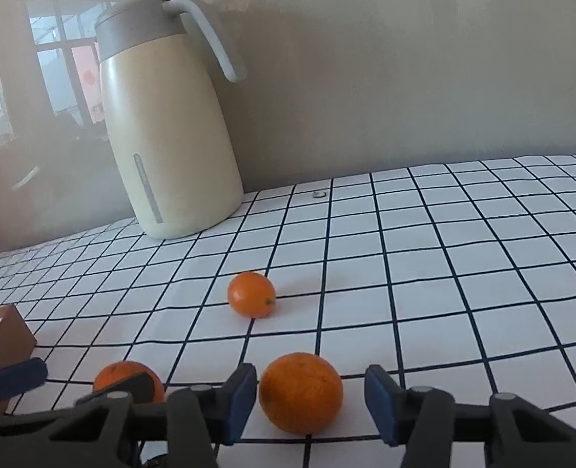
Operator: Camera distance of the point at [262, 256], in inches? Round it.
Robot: ~13 in.
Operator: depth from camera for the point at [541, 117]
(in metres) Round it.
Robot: ~0.40 m.
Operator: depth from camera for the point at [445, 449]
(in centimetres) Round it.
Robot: ~6 cm.
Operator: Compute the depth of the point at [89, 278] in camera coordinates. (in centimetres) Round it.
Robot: ~38 cm.
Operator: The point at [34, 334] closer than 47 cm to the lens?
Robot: Yes.
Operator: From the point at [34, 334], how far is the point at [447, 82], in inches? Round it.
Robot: ~21 in.
